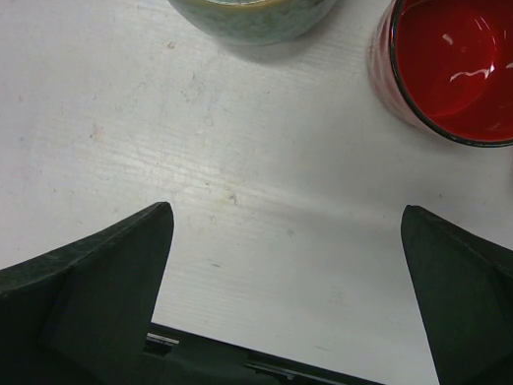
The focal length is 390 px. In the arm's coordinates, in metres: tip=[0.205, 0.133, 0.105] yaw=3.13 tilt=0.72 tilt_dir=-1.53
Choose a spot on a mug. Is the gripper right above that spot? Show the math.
Mug: pixel (487, 48)
Going straight down, the gripper lands at: (296, 166)
Offset right in the image ~ 0.116 m
Offset up in the image ~ 0.073 m
Image right, in the arm's axes = (cos(yaw), sin(yaw)) = (cos(3.13), sin(3.13)) = (-1.000, 0.012)
Image up, in the arm's axes = (-sin(yaw), cos(yaw)) = (-0.012, -1.000)
Move = offset right * image right + offset up * image up = 0.116 * (-1.000, 0.012) + 0.073 * (-0.012, -1.000) = (-0.117, -0.072) m
Target = tip + move = (0.205, 0.133) + (-0.117, -0.072) = (0.088, 0.061) m
Distance to move = sqrt((-0.117)**2 + (-0.072)**2) = 0.137 m
Lined up (within 0.02 m)? 0.137 >= 0.02, so no
